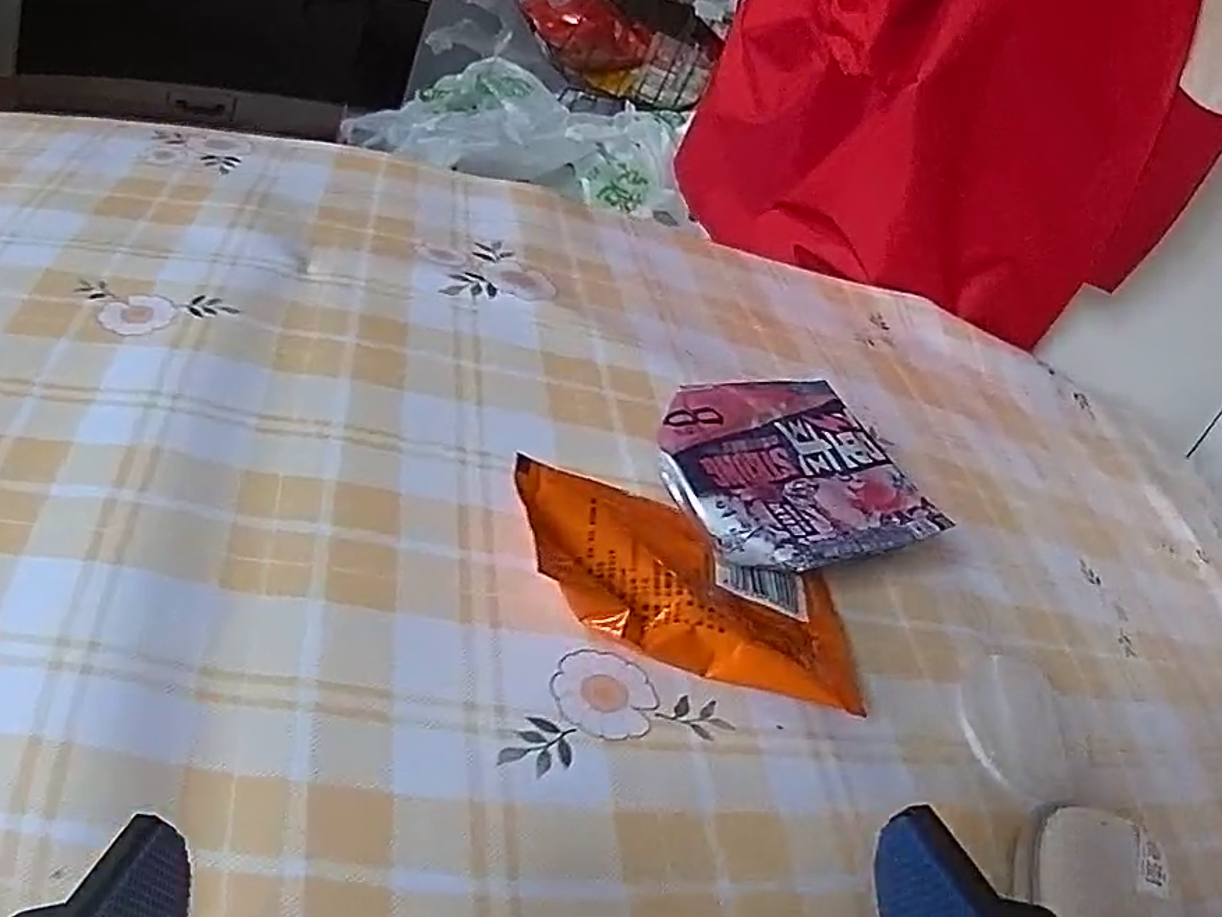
- Measure longest side of the orange wrapper @ (637,572).
- 11.6 centimeters
- how far away is the orange wrapper @ (637,572) from the camera in this shot
- 25.5 centimeters
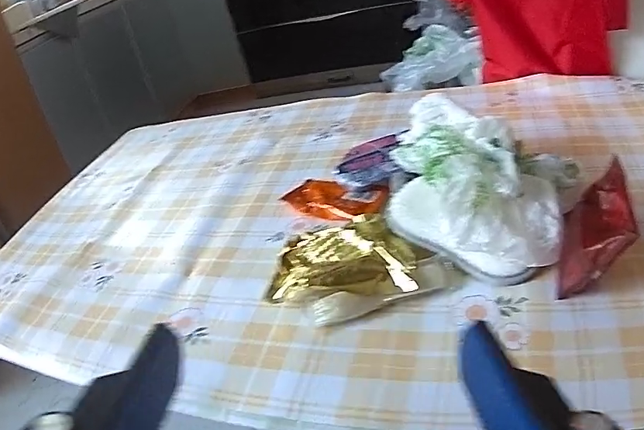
- Measure longest side of the gold foil wrapper @ (357,256).
- 13.4 centimeters
- how far away is the gold foil wrapper @ (357,256) from the camera in this shot
- 40.7 centimeters
